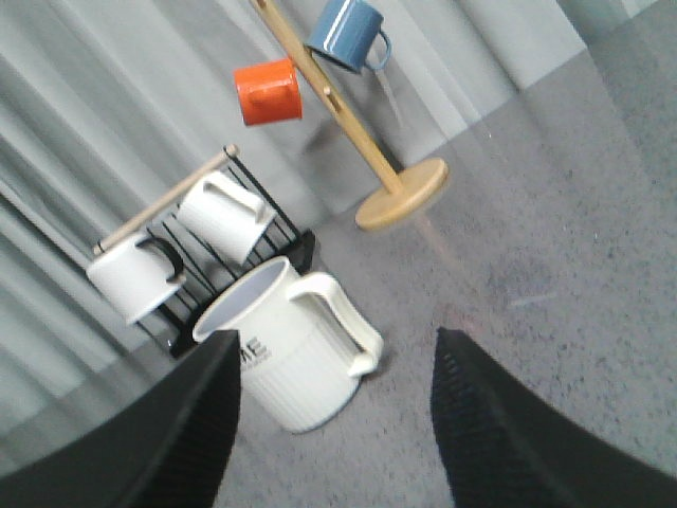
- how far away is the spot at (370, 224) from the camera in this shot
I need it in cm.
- 62.3cm
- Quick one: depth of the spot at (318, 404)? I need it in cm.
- 34.8cm
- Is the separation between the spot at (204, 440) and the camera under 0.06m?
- No
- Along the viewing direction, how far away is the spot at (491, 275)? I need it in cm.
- 37.4cm
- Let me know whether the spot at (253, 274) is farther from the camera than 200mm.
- Yes
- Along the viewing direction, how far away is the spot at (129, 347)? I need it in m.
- 0.896m
